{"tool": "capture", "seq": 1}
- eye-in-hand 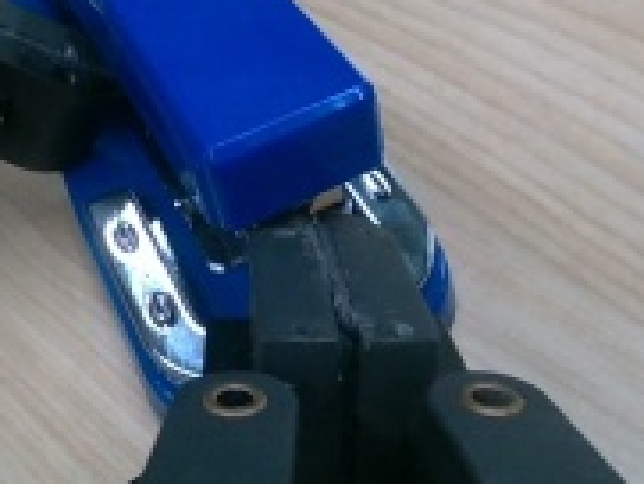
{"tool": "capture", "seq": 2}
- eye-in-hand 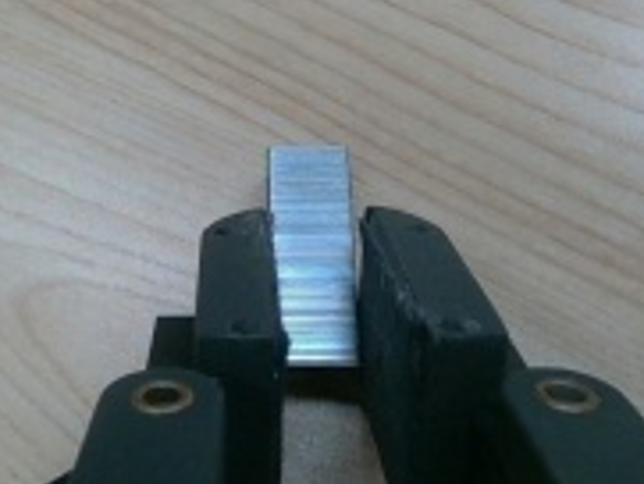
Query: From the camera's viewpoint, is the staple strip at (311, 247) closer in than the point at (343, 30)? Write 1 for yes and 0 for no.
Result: 1
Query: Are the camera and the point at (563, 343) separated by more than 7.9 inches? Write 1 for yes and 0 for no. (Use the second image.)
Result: 0
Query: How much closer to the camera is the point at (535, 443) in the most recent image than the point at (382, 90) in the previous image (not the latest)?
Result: 4.4 inches
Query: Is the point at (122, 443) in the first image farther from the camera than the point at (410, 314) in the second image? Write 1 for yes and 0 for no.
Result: 1
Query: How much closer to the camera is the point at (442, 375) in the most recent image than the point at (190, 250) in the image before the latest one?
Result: 2.2 inches
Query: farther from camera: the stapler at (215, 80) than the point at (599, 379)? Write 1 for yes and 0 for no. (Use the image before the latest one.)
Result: 0
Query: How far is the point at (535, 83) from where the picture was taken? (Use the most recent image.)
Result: 5.5 inches
